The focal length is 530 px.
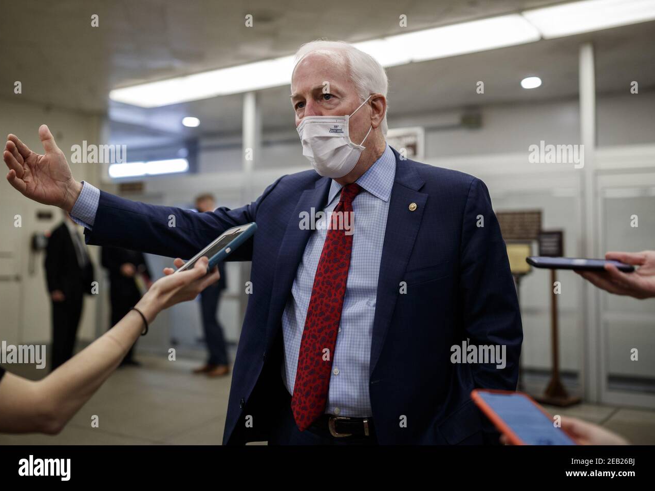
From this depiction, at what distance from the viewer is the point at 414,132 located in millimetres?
5880

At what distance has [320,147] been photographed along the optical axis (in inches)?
62.6

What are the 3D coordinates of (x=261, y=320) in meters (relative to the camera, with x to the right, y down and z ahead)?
(-0.20, 0.23, 1.60)

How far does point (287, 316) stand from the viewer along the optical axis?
1.58 m

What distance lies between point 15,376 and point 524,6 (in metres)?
4.88

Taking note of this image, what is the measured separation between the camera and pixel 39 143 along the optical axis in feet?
25.1

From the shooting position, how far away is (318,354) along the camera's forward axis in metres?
1.44

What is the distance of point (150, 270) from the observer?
7.80 m

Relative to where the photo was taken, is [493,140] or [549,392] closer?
[549,392]

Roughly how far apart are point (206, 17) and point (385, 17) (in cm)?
169

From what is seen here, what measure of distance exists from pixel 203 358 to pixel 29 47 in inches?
173

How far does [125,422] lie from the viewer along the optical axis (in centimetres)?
454

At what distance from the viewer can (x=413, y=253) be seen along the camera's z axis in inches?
57.6

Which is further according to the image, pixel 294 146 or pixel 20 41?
pixel 294 146

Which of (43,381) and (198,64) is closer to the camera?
(43,381)

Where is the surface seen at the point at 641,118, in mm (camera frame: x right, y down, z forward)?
(3653, -1480, 6158)

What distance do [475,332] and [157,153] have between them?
8.75m

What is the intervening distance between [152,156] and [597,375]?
7568 mm

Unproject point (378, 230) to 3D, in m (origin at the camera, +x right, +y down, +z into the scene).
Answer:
(0.15, -0.04, 1.56)

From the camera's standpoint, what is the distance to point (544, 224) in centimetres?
567

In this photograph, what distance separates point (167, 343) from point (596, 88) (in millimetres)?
6533
